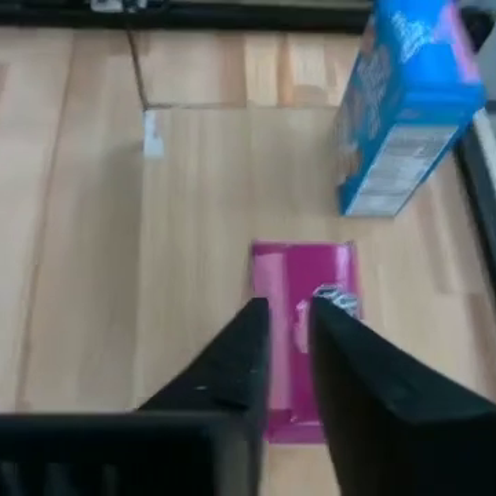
camera range to the blue cereal box located at column 412, row 104:
21.6cm
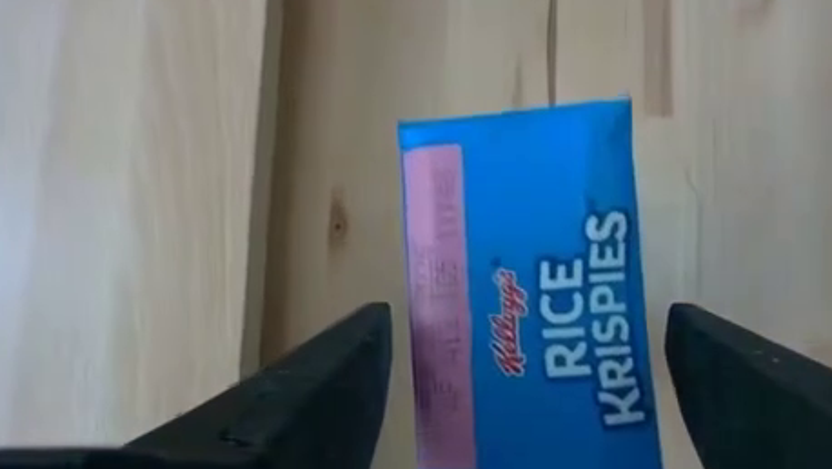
camera range to the blue cereal box located at column 538, row 455:
9.1cm
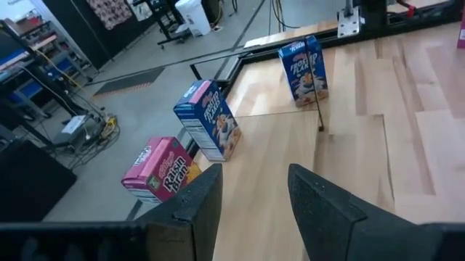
camera range to the pink Raisin Bran cereal box located at column 163, row 170:
27.3cm
